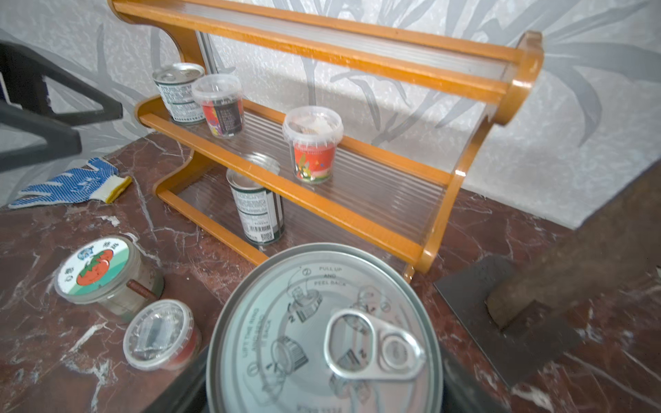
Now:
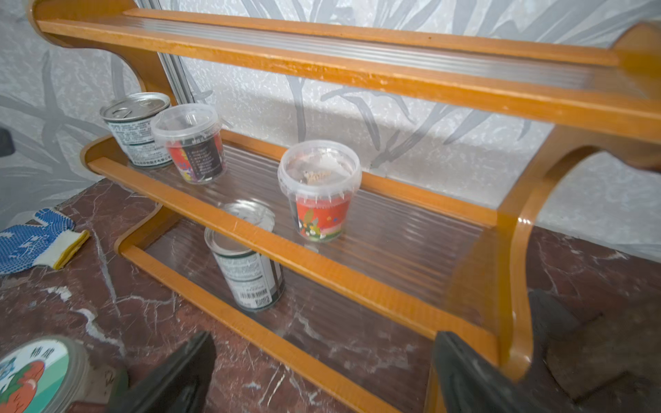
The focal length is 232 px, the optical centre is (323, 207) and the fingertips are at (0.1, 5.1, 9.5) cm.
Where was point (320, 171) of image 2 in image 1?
[313, 127]
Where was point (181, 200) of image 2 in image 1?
[210, 147]
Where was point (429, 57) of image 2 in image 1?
[391, 47]
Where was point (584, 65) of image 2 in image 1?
[493, 59]
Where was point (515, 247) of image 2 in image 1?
[450, 190]
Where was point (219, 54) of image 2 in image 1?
[247, 37]
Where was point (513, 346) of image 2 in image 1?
[425, 248]
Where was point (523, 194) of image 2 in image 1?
[463, 155]
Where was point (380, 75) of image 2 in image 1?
[346, 57]
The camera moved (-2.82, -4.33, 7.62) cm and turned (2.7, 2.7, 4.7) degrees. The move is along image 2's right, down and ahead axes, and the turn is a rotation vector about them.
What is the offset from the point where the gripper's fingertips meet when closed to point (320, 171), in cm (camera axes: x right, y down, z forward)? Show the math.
In image 1: (313, 127)
Lens distortion: small, but non-square pixels can throw off triangulation
Depth ≈ 19.8 cm
Right of the camera ≈ -0.2 cm
Down from the camera ≈ -2.9 cm
From the fingertips = (right, down, depth) - fingertips = (-0.2, -2.9, 19.8) - (0.1, 5.1, 9.5) = (-0.3, -8.0, 10.3) cm
If I closed now, would that point be between the fingertips? no
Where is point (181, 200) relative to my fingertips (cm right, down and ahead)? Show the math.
In image 1: (210, 147)
Lens distortion: small, but non-square pixels can throw off triangulation
Depth ≈ 25.5 cm
Right of the camera = (x - centre x) × depth / focal length = (181 - 323) × 25.5 / 232 = -15.6 cm
Down from the camera = (y - centre y) × depth / focal length = (200 - 207) × 25.5 / 232 = -0.8 cm
From the fingertips = (right, down, depth) - fingertips = (-15.6, -0.8, 25.5) - (0.1, 5.1, 9.5) = (-15.7, -5.9, 16.0) cm
If I closed now, would that point be between the fingertips? no
